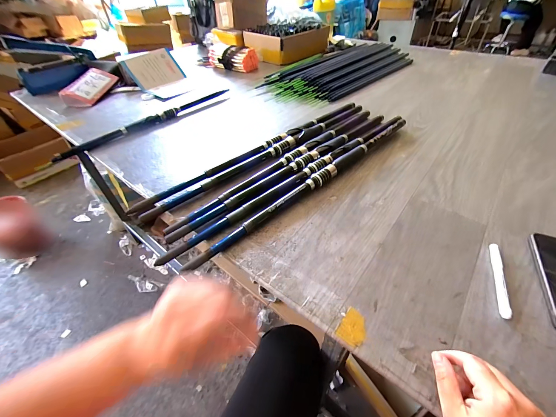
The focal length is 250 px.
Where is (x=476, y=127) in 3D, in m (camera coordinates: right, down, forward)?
(0.537, -0.218, 0.677)

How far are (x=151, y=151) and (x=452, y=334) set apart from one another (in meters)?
0.71

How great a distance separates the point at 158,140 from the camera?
68.6 centimetres

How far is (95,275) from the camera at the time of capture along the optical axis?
123.2 cm

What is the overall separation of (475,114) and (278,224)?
704mm

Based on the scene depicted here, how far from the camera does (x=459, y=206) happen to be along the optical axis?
461mm

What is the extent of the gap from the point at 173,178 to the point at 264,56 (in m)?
0.93

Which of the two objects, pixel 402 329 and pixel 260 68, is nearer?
pixel 402 329

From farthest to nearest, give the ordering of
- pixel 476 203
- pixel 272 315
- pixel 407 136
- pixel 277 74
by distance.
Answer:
pixel 272 315 → pixel 277 74 → pixel 407 136 → pixel 476 203

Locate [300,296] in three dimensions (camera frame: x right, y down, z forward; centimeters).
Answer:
(3.2, 12.4, 35.0)

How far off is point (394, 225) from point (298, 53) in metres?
1.04

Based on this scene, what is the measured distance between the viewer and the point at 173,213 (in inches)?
18.92

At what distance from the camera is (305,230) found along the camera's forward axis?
436mm

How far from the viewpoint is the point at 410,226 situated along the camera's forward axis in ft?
1.43

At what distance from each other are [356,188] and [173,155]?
0.45 m

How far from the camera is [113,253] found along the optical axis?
1.29 metres

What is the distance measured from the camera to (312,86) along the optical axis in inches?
33.62

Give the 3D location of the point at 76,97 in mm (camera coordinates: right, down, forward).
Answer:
(-691, -380, 860)

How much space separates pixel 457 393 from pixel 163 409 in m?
1.01

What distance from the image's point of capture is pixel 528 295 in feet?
1.11

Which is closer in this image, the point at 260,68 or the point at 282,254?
the point at 282,254

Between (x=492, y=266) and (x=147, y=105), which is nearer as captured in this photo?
(x=492, y=266)

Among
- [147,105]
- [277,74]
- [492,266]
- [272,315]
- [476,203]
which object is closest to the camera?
[492,266]
